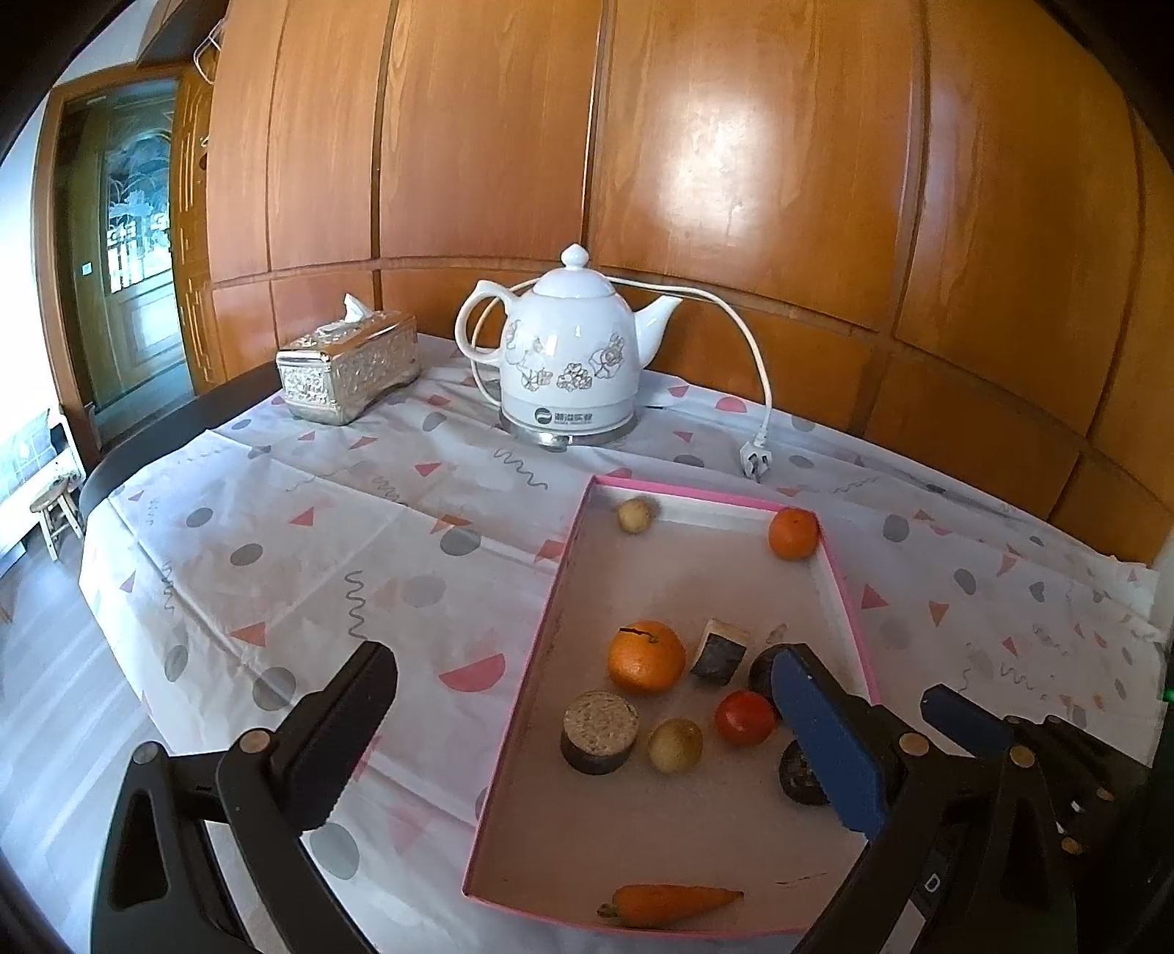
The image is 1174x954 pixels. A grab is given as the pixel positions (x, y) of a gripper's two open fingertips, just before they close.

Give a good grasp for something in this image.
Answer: [[572, 798], [597, 688]]

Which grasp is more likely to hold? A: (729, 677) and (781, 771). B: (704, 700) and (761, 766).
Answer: B

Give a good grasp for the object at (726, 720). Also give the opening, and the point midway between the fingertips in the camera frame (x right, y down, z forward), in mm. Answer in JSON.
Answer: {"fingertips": [[699, 701], [778, 753]], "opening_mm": 52, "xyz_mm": [81, 112, 204]}

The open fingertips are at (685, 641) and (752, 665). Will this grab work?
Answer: Yes

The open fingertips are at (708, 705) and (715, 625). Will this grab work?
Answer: Yes

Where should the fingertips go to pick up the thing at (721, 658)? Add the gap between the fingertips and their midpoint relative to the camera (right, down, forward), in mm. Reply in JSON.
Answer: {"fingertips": [[682, 651], [747, 677]], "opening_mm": 41, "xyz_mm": [74, 86, 236]}

